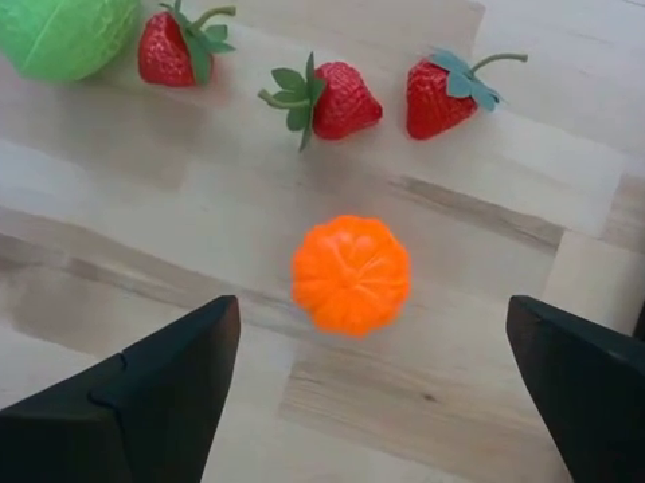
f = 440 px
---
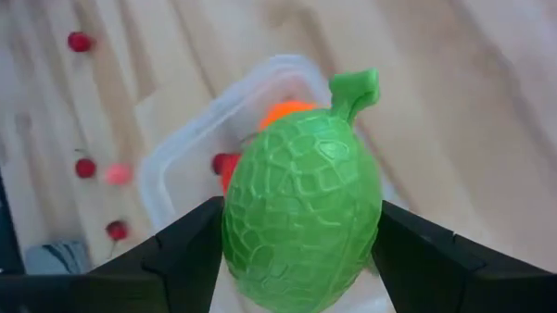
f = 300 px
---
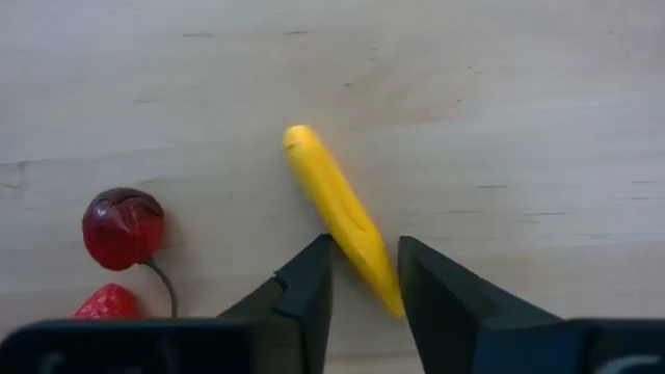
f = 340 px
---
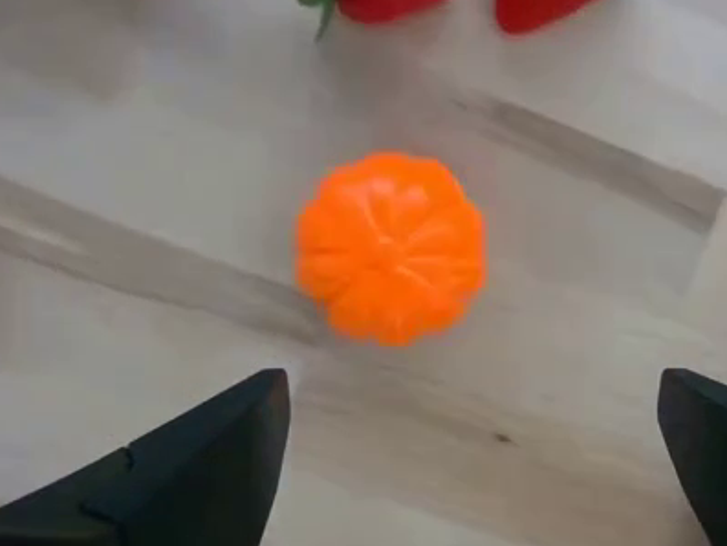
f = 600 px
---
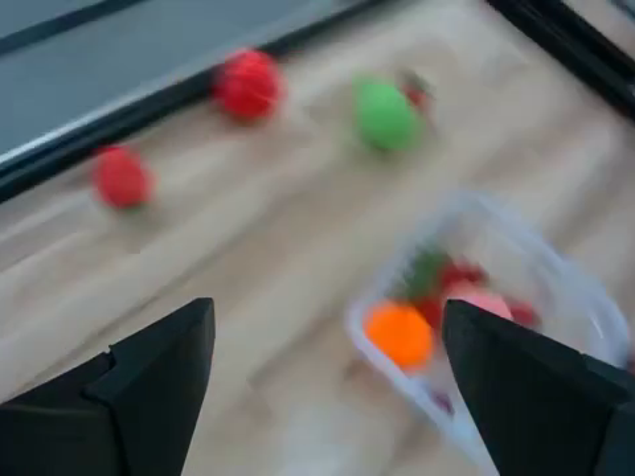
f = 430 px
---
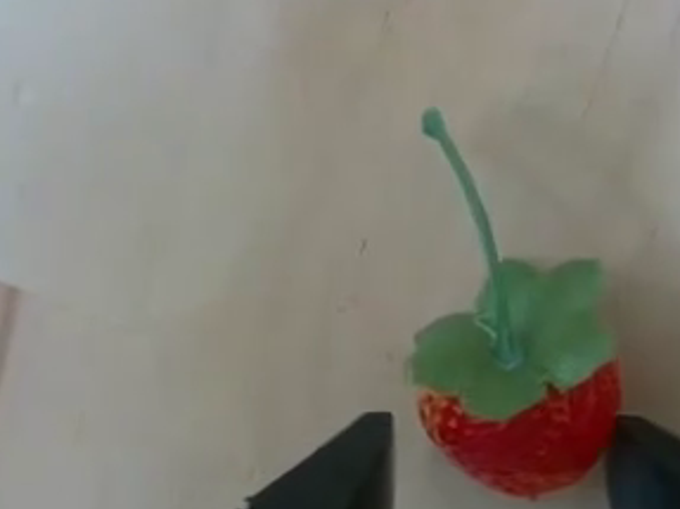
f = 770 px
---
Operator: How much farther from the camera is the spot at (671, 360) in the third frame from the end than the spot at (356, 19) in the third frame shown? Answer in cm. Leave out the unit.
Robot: 8.3
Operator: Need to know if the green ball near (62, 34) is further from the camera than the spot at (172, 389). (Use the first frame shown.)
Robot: Yes.
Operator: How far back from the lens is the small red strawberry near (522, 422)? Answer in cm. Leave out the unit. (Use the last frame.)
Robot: 9.1
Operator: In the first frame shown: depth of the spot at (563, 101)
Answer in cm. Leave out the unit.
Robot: 20.3
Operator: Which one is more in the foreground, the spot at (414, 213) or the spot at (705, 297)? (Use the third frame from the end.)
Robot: spot at (414, 213)
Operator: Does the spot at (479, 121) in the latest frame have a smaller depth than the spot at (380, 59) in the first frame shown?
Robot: Yes.
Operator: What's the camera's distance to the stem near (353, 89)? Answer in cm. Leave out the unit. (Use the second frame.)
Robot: 8.8
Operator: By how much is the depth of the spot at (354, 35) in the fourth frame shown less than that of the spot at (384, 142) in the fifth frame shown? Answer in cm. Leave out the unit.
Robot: 24.4
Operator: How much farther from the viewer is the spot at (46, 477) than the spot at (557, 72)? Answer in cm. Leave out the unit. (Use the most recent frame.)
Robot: 2.6
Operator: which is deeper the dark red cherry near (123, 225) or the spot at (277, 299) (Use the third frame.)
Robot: dark red cherry near (123, 225)
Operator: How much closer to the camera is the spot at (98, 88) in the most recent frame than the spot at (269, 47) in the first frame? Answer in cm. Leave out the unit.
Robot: 8.9
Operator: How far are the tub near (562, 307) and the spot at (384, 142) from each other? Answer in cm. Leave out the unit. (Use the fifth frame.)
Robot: 22.8
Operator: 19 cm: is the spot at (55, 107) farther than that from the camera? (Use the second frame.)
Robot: Yes.
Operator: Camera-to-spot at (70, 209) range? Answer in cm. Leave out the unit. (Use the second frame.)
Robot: 37.9
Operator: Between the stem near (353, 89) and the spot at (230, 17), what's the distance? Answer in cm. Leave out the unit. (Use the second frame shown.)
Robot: 24.5
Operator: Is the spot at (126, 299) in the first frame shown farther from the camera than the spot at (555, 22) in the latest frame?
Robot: Yes.
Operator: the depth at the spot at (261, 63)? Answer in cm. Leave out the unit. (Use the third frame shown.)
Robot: 10.3
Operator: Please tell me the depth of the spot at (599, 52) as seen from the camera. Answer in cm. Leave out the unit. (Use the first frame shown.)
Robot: 20.1
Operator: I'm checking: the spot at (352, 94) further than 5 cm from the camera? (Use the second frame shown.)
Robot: Yes.
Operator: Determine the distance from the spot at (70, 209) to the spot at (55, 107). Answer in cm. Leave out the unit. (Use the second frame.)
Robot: 13.7
